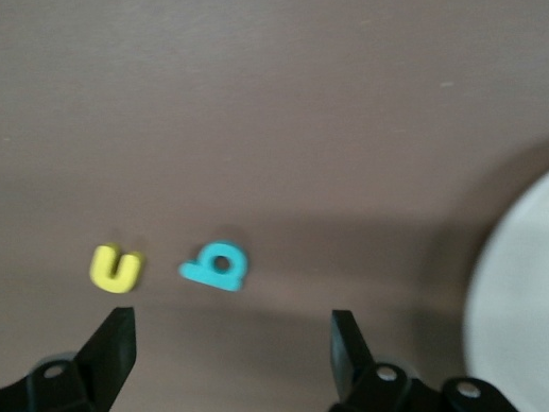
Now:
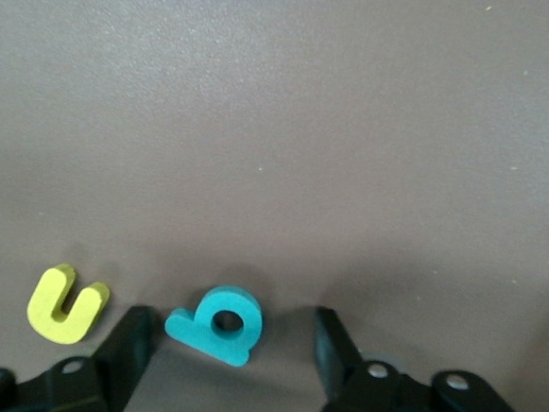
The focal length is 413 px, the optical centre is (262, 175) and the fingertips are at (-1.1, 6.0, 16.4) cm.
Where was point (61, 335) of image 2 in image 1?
[116, 287]
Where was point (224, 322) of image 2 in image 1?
[219, 263]
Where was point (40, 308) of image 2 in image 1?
[97, 272]
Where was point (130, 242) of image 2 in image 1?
[150, 221]
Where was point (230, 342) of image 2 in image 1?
[225, 275]
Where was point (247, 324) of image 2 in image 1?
[236, 263]
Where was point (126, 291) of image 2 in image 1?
[153, 253]
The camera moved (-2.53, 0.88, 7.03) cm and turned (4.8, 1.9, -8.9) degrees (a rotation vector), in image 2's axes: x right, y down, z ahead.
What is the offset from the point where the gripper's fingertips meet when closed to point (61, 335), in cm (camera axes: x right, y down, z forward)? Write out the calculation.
Match in image 1: (116, 287)
Lens distortion: small
Corrected for the turn = (116, 287) rotated by (-4.8, -1.9, 8.9) degrees = (78, 300)
Parallax in y = 300 - 335 = -35 px
Pixels from centre = 300 - 175 = 125 px
Depth = (focal length * move down - pixels from centre * move ahead) / parallax = (413 * 0.88 - 125 * 7.03) / (-35) = (363.44 - 878.75) / (-35) = -515.31 / (-35) = 14.7 cm
Right of the camera = (x - centre x) * depth / focal length = (61 - 262) * 14.7 / 413 = -7.2 cm
Down from the camera = (y - centre y) * depth / focal length = (335 - 175) * 14.7 / 413 = 5.7 cm
From the fingertips = (right, down, depth) - fingertips = (-7.2, 5.7, 14.7) - (-1.1, 6.0, 16.4) = (-6.1, -0.3, -1.7) cm
Between the fingers? no
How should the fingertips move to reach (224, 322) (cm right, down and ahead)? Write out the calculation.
Match in image 1: (219, 263)
Lens distortion: small
Corrected for the turn = (219, 263) rotated by (-4.8, -1.9, 8.9) degrees = (188, 291)
Parallax in x = 188 - 224 = -36 px
Pixels from centre = 188 - 262 = -74 px
Depth = (focal length * move right - pixels from centre * move ahead) / parallax = (413 * (-2.53) - (-74) * 7.03) / (-36) = (-1044.89 - (-520.22)) / (-36) = -524.67 / (-36) = 14.6 cm
Right of the camera = (x - centre x) * depth / focal length = (224 - 262) * 14.6 / 413 = -1.3 cm
Down from the camera = (y - centre y) * depth / focal length = (322 - 175) * 14.6 / 413 = 5.2 cm
From the fingertips = (right, down, depth) - fingertips = (-1.3, 5.2, 14.6) - (-1.1, 6.0, 16.4) = (-0.2, -0.8, -1.8) cm
Between the fingers? maybe
